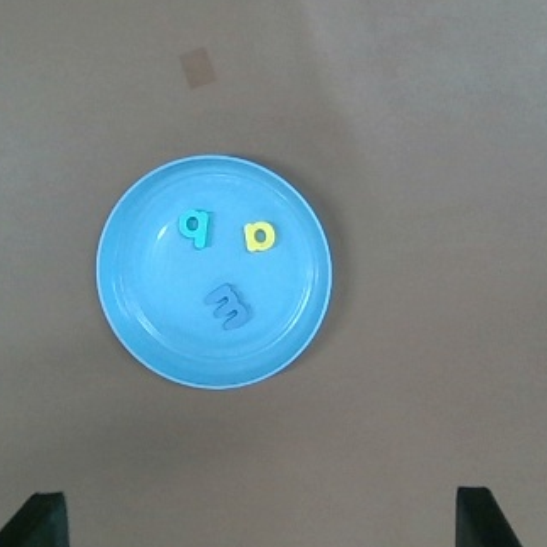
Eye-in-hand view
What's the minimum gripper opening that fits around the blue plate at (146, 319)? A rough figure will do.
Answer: It's about 8 inches across.
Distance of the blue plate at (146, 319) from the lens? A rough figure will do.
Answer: About 22 inches from the camera.
